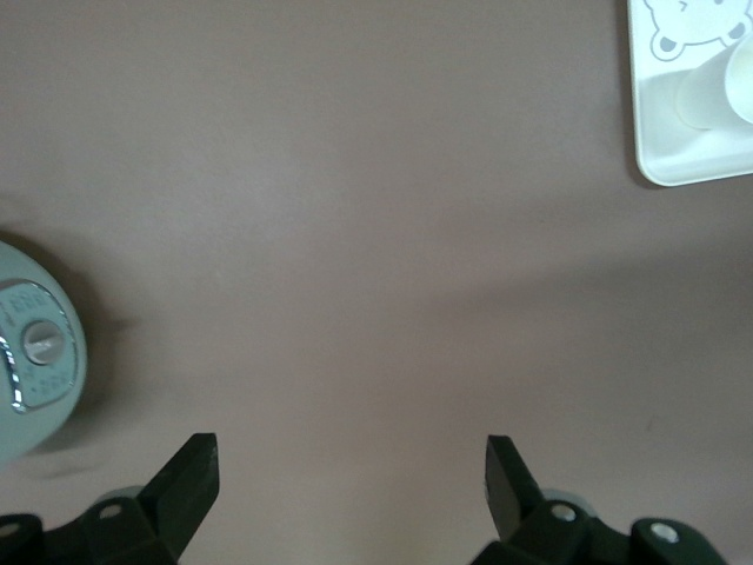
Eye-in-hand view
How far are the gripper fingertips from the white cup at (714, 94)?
0.420m
